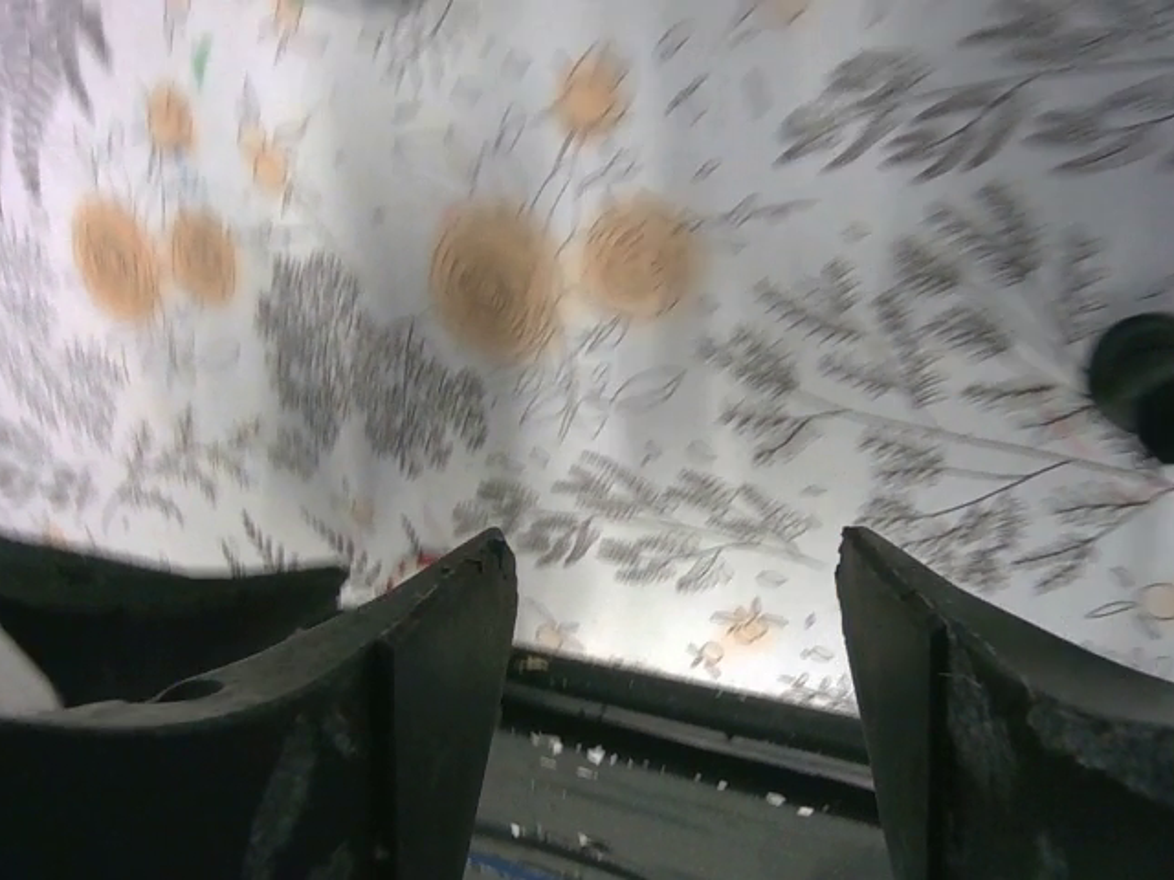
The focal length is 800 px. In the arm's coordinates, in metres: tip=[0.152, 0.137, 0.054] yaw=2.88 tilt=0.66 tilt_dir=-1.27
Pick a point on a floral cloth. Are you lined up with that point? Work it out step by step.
Floral cloth: pixel (642, 279)
Spot straight below the gripper: (759, 462)
Error right in the image ≈ -0.030 m
Error up in the image ≈ 0.043 m
Image right, in the arm's axes = (cos(yaw), sin(yaw)) = (cos(2.88), sin(2.88)) = (-0.966, 0.259)
Image up, in the arm's axes = (-sin(yaw), cos(yaw)) = (-0.259, -0.966)
Move = error right × image right + error up × image up = -0.030 × (-0.966, 0.259) + 0.043 × (-0.259, -0.966) = (0.018, -0.049) m
Goal = tip + move = (0.152, 0.137) + (0.018, -0.049) = (0.170, 0.088) m
Length of the move = √(0.018² + (-0.049)²) = 0.052 m
Lined up (within 0.02 m)? 0.052 ≥ 0.02, so no
